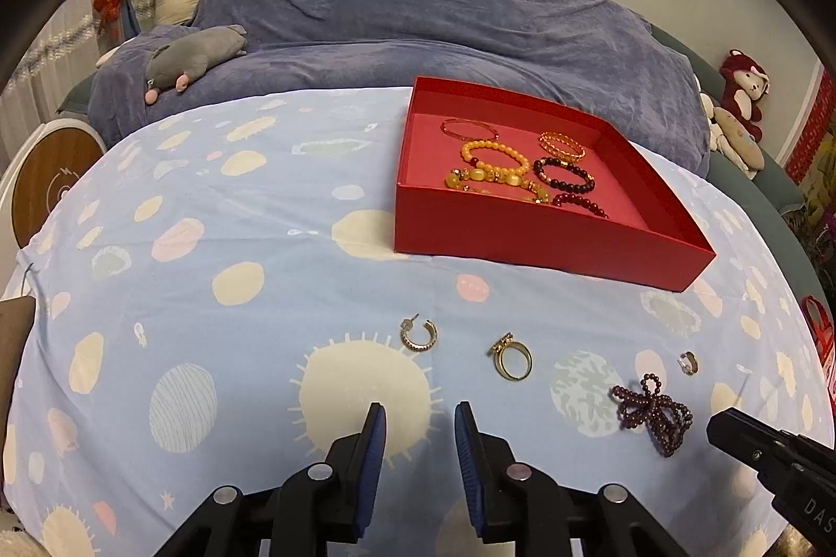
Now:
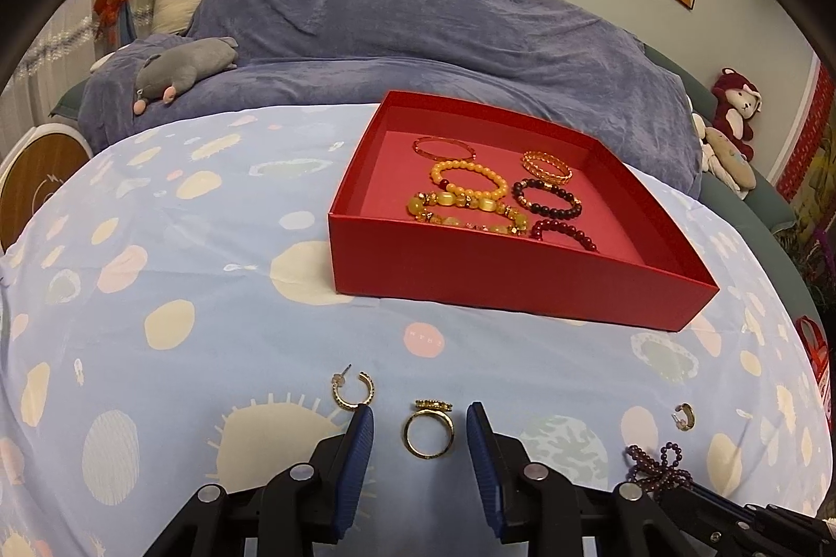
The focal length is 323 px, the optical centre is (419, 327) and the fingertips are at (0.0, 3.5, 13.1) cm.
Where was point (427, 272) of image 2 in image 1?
[473, 232]
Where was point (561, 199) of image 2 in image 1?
[576, 175]
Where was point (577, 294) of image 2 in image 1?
[593, 255]
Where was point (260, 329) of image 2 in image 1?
[330, 283]
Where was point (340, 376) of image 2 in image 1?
[409, 321]
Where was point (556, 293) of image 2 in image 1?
[576, 253]
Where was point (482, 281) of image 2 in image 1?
[517, 241]
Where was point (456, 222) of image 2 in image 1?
[489, 194]
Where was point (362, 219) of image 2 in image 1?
[422, 188]
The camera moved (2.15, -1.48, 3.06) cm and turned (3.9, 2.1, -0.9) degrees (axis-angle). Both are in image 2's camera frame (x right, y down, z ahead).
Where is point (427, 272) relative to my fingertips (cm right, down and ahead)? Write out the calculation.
Same point in image 1: (473, 232)
Lens distortion: too large to triangulate
Depth by eye ≈ 14.7 cm
Right of the camera = (x - centre x) · depth / focal length = (427 - 419) · 14.7 / 323 = 0.4 cm
Down from the camera = (y - centre y) · depth / focal length = (272 - 327) · 14.7 / 323 = -2.5 cm
Offset = (right, down, depth) - fingertips = (0.4, -2.5, 14.7) - (0.0, 3.5, 13.1) = (0.4, -6.0, 1.6) cm
Between the fingers? no
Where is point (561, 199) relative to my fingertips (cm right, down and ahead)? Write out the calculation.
Same point in image 1: (576, 175)
Lens distortion: too large to triangulate
Depth by eye ≈ 26.1 cm
Right of the camera ≈ 13.1 cm
Down from the camera ≈ -11.8 cm
Offset = (right, down, depth) - fingertips = (13.1, -11.8, 26.1) - (0.0, 3.5, 13.1) = (13.1, -15.3, 13.0) cm
Between the fingers? no
